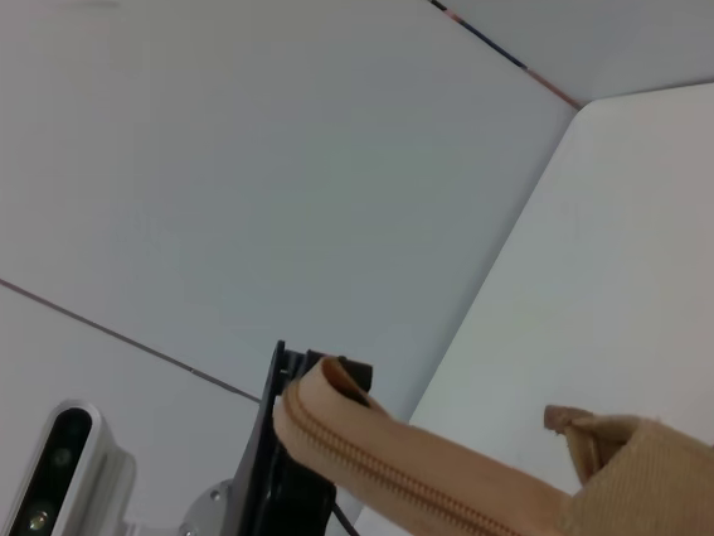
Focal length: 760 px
1. Depth of the point at [656, 380] from the viewer? Round it.
19 inches
2. Depth of the point at [540, 194] from the viewer? Round it.
29 inches
3. Depth of the point at [6, 466] from the viewer? Round it.
26 inches
4. Depth of the point at [472, 394] from the viewer? Round it.
26 inches
5. Depth of the point at [656, 159] from the viewer? Round it.
23 inches
6. Depth of the point at [462, 69] from the viewer? Round it.
29 inches
7. Tell me the distance between the camera and the point at [457, 83]. Round it.
29 inches
